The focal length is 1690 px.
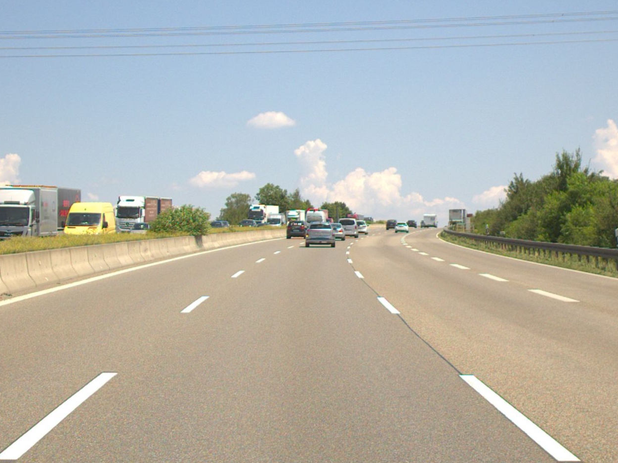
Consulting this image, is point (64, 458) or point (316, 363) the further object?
point (316, 363)

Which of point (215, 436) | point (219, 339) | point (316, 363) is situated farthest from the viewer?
point (219, 339)

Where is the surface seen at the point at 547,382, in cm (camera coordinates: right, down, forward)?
(234, 148, 1666)

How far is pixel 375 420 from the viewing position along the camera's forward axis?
43.4ft

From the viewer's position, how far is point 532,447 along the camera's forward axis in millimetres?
11686

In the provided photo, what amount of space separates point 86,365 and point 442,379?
156 inches

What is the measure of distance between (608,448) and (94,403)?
4.68 meters

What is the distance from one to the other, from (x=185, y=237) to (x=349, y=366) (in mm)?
57460

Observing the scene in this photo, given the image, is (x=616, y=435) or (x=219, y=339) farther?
(x=219, y=339)

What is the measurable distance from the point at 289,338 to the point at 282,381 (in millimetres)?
6007

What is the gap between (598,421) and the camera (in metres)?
13.3

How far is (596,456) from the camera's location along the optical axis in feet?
37.3

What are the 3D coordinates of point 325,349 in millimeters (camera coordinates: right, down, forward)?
(196, 1410, 20362)

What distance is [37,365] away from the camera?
59.2 feet

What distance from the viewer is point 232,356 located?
760 inches

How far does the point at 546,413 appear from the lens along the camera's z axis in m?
13.9

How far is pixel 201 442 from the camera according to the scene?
11.8 meters

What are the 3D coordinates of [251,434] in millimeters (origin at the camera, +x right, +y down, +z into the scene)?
(-414, 1461, 12236)

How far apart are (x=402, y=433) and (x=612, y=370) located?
251 inches

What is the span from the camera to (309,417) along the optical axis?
13.4 m

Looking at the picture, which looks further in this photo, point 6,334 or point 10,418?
point 6,334

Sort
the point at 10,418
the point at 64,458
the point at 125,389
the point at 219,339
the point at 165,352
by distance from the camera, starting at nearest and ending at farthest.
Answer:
the point at 64,458 → the point at 10,418 → the point at 125,389 → the point at 165,352 → the point at 219,339

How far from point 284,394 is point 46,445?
12.9 ft
